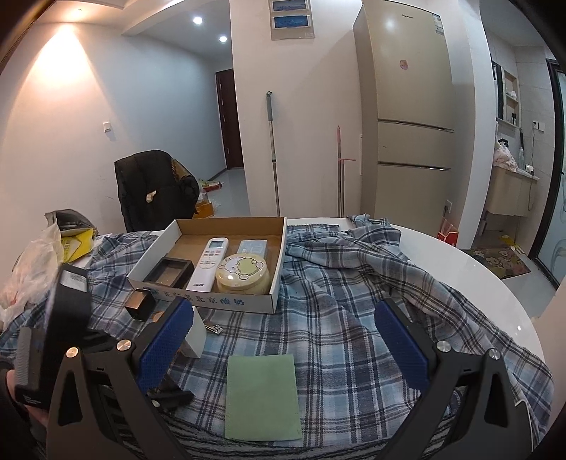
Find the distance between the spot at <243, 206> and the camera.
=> About 2.51 m.
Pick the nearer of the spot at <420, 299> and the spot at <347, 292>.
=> The spot at <420, 299>.
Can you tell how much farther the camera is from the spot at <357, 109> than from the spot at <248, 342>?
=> About 1.12 m.
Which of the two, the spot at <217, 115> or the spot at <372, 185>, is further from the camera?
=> The spot at <217, 115>.
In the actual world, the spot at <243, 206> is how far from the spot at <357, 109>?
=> About 1.66 m.
